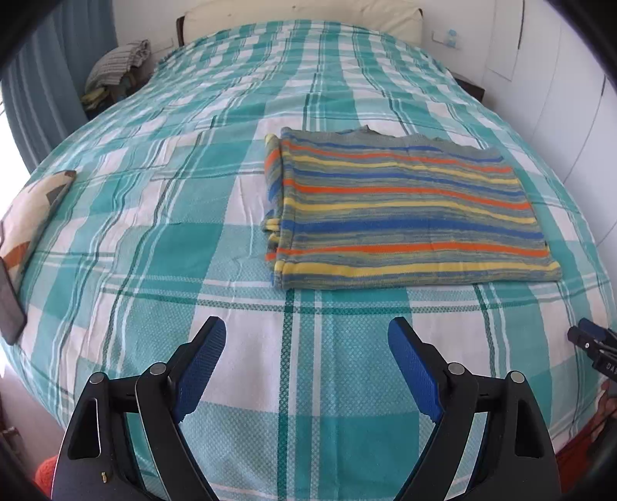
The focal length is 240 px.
With pixel column 357, row 356 as zero, what's the depth of pixel column 477, row 253?
1: 1.8 centimeters
2: 1.1 centimeters
3: 2.7 centimeters
4: 4.2 centimeters
-> 4
Depth estimate for pixel column 323, row 317, please.
1: 49.0 centimeters
2: 17.6 centimeters
3: 29.3 centimeters
4: 10.5 centimeters
-> 2
Report the depth value at pixel column 160, row 266.
1: 41.5 centimeters
2: 20.5 centimeters
-> 2
Range to pixel column 369, row 228?
1: 10.7 centimeters
2: 15.4 centimeters
3: 22.0 centimeters
-> 3
How distant is pixel column 323, row 317 from pixel column 369, row 228?
1: 17.6 centimeters
2: 9.7 centimeters
3: 31.9 centimeters
4: 57.7 centimeters
-> 2
Tell me how far it is between pixel column 199, row 278 and pixel column 357, row 356.
1: 2.0 centimeters
2: 7.6 centimeters
3: 3.8 centimeters
4: 14.8 centimeters
-> 4
As seen in the photo, which lies farther from the camera: pixel column 199, row 278 or pixel column 257, row 116?
1: pixel column 257, row 116
2: pixel column 199, row 278
-> 1
